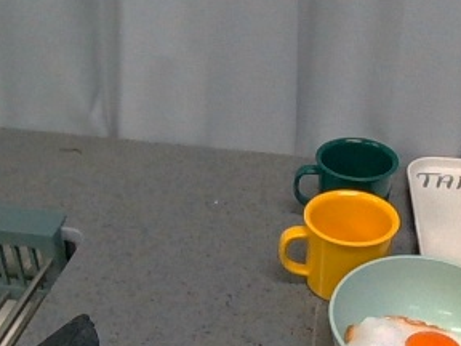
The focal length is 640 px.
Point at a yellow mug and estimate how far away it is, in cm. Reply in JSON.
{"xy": [351, 228], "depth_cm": 52.9}
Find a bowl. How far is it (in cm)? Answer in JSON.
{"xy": [439, 292], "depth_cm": 47.9}
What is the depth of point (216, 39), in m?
0.663
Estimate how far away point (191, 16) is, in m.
0.651
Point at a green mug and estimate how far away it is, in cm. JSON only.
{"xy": [375, 164], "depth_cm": 60.6}
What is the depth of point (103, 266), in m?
0.548
